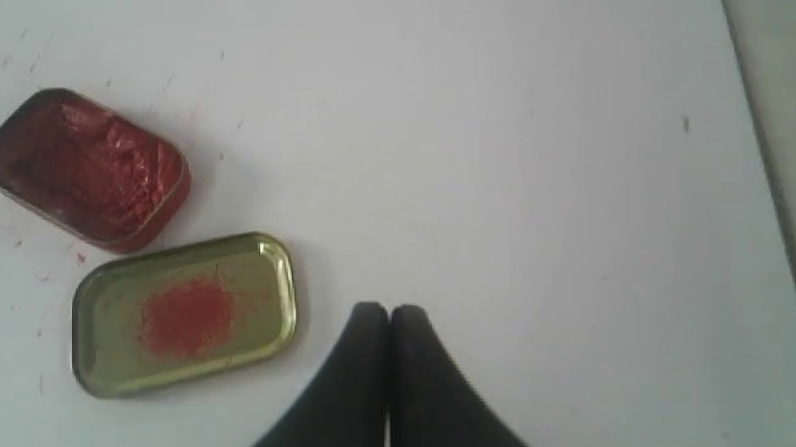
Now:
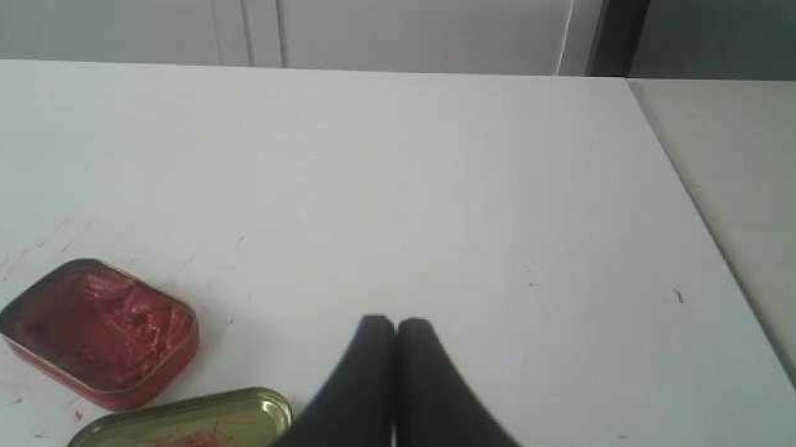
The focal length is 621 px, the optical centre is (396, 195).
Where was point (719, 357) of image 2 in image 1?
[718, 195]
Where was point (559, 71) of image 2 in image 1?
out of view
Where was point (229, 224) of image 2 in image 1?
[207, 38]
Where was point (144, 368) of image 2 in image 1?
[139, 211]
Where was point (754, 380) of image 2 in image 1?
[749, 219]
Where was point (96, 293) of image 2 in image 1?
[75, 126]
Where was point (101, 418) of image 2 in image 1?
[105, 264]
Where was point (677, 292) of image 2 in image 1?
[684, 118]
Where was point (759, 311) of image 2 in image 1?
[770, 139]
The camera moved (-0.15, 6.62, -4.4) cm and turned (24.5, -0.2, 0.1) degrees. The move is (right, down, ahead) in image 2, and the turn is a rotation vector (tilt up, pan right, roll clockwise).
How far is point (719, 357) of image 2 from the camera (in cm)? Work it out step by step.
Same point in image 1: (718, 195)
Lens distortion: small
Corrected for the turn = (718, 195) rotated by (-24.5, 0.2, -0.1) degrees = (753, 478)
Disparity in y = 478 − 357 = 121 px
Pixels from centre = 478 − 195 = 283 px
Depth = (focal length × move down − pixels from centre × move ahead) ÷ disparity = (621 × 6.62 − 283 × (-4.4)) ÷ 121 = (4111.02 − (-1245.2)) ÷ 121 = 5356.22 ÷ 121 = 44.3 cm
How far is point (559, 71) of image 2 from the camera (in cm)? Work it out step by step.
Same point in image 1: out of view, so can't triangulate
Estimated depth ≈ 96.4 cm
